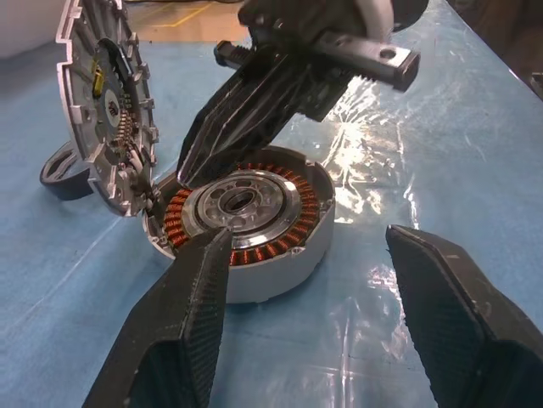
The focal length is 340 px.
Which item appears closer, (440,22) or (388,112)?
(388,112)

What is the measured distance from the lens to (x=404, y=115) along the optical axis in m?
0.281

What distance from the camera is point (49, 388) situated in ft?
0.446

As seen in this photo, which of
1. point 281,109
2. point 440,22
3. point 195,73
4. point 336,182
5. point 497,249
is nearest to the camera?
point 281,109

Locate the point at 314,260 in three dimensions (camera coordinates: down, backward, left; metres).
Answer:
(0.025, -0.154, -0.020)

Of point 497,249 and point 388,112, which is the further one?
point 388,112

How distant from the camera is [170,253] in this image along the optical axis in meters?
0.151

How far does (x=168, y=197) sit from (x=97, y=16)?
0.282ft

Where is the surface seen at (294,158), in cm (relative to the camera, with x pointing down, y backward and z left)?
(-2.6, -18.3, -1.3)

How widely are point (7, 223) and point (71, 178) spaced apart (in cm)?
5.7

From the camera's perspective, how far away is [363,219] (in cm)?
19.0

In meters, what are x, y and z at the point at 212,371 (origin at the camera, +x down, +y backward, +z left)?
(0.038, -0.078, 0.014)

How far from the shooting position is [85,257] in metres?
0.190

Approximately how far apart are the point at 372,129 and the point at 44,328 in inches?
9.88

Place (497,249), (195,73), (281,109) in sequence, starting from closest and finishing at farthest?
(281,109) → (497,249) → (195,73)

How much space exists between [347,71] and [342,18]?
22 mm

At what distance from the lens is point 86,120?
110 millimetres

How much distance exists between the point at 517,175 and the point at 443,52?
10.30 inches

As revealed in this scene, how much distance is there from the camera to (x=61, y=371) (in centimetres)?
14.0

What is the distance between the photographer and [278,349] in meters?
0.138

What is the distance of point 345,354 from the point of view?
0.439ft

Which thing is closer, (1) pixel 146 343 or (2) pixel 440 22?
(1) pixel 146 343
